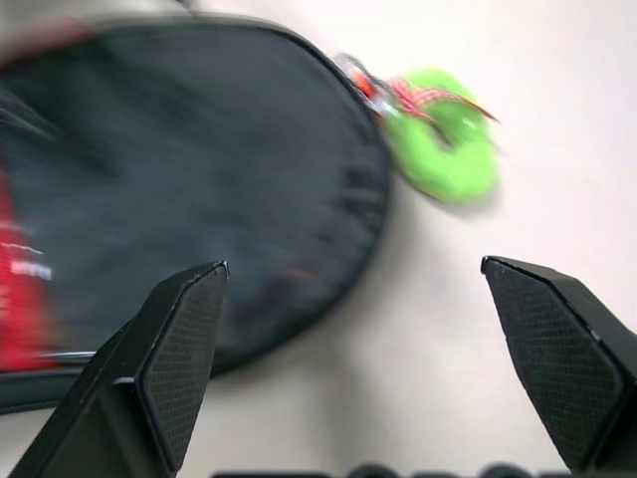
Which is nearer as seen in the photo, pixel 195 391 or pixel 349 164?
pixel 195 391

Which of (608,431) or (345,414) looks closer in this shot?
(608,431)

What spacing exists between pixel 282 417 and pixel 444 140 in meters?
0.152

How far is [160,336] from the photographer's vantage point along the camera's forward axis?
6.5 cm

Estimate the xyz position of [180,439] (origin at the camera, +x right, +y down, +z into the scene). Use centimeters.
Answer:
(-2.4, 3.7, 7.1)

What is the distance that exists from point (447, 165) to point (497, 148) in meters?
0.040

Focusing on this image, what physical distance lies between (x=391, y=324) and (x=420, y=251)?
37mm

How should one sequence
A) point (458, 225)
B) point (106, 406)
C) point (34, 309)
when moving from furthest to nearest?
point (458, 225) → point (34, 309) → point (106, 406)

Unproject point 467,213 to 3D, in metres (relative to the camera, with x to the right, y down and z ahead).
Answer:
(0.074, -0.012, 0.187)

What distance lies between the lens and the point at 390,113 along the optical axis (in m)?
0.203

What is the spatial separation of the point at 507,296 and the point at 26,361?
0.464 feet

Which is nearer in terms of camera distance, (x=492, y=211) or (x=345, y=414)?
(x=345, y=414)

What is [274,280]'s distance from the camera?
142 millimetres

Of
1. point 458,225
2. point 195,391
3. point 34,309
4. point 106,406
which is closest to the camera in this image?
point 106,406

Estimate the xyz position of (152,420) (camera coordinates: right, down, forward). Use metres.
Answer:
(-0.025, 0.029, 0.062)

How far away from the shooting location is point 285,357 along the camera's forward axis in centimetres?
13.7

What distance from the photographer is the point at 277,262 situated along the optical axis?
146mm

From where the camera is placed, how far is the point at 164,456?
0.066 metres

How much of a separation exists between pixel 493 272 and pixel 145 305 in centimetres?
8.1

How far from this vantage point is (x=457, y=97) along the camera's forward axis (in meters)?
0.211

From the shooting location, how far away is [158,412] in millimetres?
63

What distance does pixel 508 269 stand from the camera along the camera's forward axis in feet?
0.300
